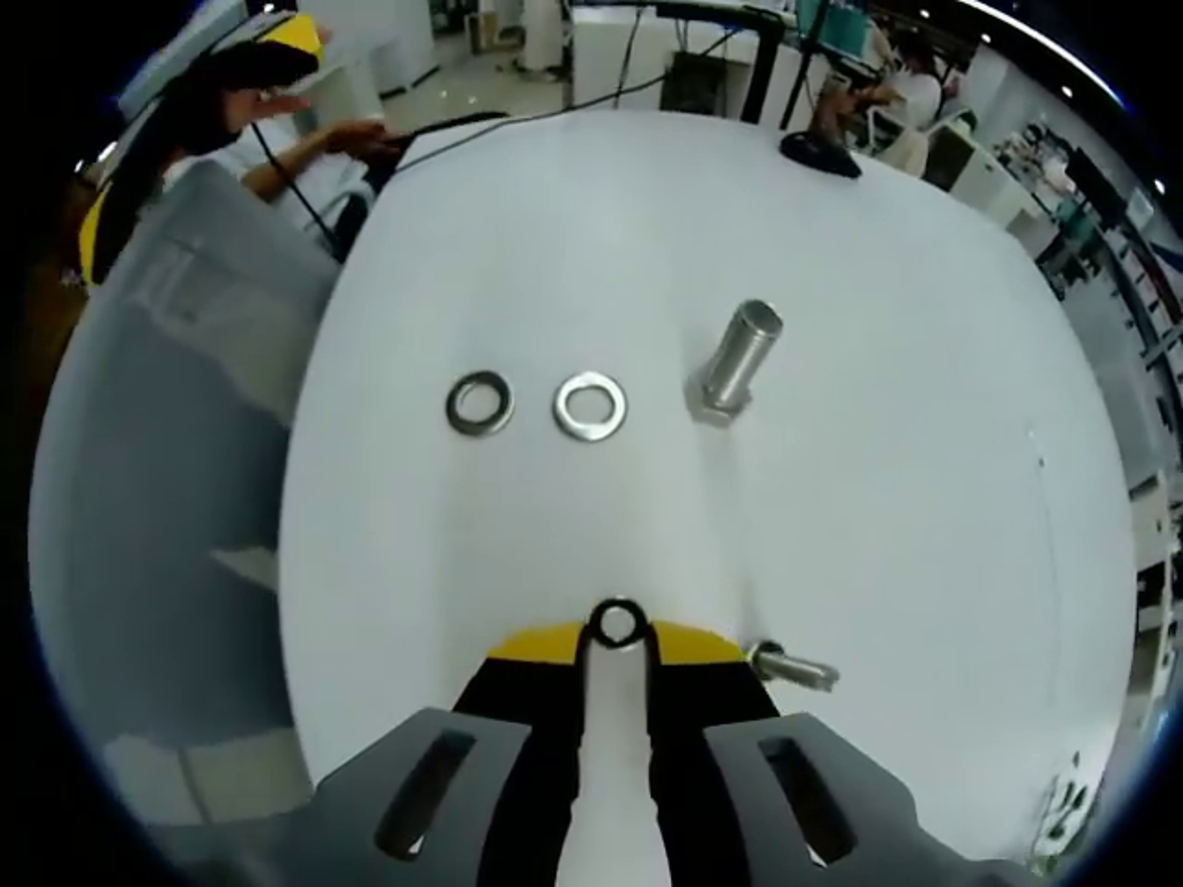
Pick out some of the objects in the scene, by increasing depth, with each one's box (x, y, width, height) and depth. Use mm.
1. silver metal bolt: [747, 641, 94, 52], 120 mm
2. silver metal bolt: [686, 299, 98, 128], 171 mm
3. silver metal washer: [553, 371, 74, 71], 191 mm
4. black stand base: [780, 131, 81, 48], 290 mm

